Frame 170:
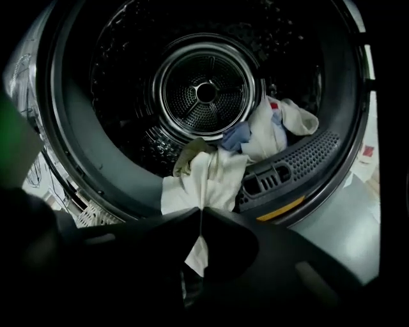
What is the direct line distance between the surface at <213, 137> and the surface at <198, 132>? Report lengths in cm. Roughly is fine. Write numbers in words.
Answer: seven centimetres
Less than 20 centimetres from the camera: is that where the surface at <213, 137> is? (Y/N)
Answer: N
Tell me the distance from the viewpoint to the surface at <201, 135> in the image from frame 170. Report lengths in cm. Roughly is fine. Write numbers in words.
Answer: forty-seven centimetres
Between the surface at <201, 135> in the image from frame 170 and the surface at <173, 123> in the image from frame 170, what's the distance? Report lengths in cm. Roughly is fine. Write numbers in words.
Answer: fifteen centimetres
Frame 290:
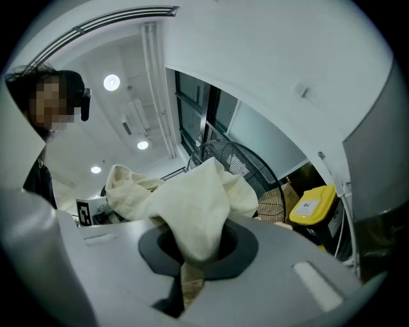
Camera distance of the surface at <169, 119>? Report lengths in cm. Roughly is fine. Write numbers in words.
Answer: three hundred seventy-one centimetres
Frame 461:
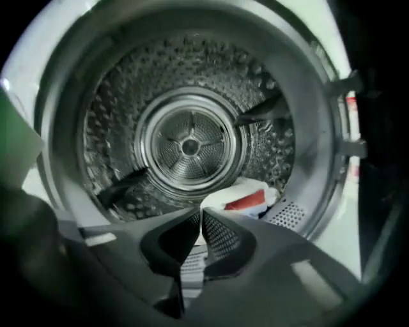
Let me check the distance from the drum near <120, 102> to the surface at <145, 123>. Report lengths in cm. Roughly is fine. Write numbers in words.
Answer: fifteen centimetres
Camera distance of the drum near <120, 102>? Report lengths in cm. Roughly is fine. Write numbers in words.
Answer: thirty-one centimetres
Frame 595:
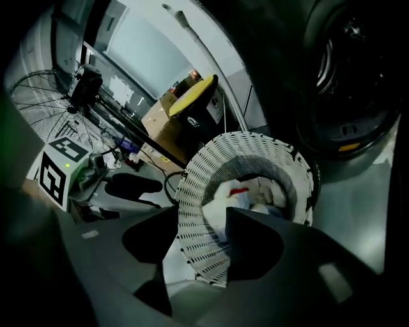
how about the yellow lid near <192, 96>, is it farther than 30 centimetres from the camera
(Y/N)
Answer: Y
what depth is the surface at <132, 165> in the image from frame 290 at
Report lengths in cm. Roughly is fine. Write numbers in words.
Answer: four hundred sixty-two centimetres
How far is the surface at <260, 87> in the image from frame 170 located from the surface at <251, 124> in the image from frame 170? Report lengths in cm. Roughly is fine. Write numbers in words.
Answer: thirty-five centimetres
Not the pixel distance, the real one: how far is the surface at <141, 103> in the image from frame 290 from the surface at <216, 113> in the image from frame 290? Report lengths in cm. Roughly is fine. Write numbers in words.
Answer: three hundred twelve centimetres
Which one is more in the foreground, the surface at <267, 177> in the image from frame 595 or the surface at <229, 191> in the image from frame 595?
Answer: the surface at <229, 191> in the image from frame 595
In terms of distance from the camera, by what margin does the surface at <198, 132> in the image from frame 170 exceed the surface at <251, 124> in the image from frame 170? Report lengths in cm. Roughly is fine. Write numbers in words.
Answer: thirty centimetres
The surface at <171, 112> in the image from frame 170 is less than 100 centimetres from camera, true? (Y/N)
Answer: Y
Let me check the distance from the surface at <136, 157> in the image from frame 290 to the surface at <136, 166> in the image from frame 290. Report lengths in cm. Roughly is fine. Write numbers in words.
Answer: sixty-two centimetres
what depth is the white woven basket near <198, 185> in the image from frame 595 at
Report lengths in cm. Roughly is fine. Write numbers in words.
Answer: forty centimetres
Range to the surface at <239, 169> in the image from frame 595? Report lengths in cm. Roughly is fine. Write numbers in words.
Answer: forty-eight centimetres
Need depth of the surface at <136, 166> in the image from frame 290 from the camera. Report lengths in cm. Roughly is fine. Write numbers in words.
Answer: four hundred eighty-one centimetres
